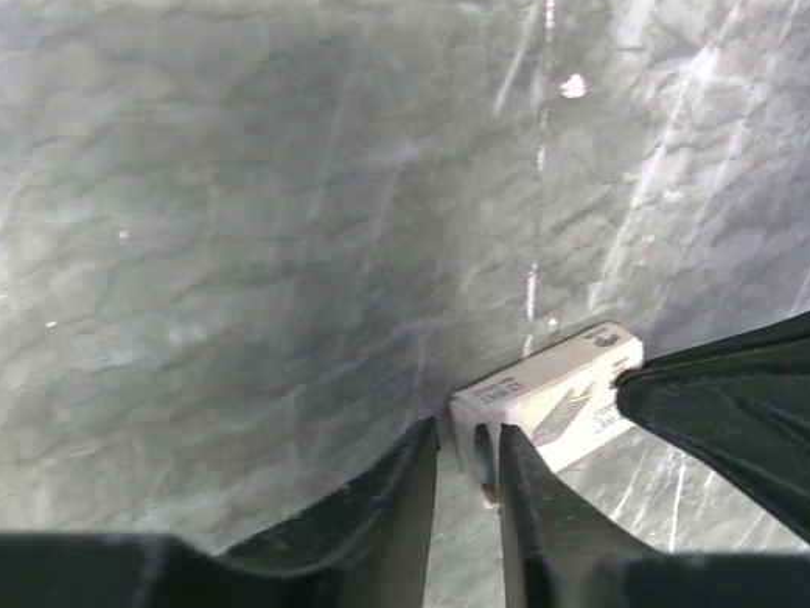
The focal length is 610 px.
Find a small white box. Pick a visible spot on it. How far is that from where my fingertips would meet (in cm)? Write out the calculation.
Where the fingertips would meet: pixel (466, 435), depth ≈ 14.9 cm
Small white box: pixel (560, 394), depth ≈ 16.5 cm
Forward = object depth - fingertip depth = 16.5 - 14.9 = 1.6 cm
Right of the fingertips ≈ 2.5 cm
Down from the fingertips ≈ -0.9 cm
Total distance = √(forward² + right² + down²) = √(1.6² + 2.5² + (-0.9)²) = 3.1 cm
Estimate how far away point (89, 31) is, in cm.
9.7
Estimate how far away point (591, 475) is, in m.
0.210
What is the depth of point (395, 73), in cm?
12.5
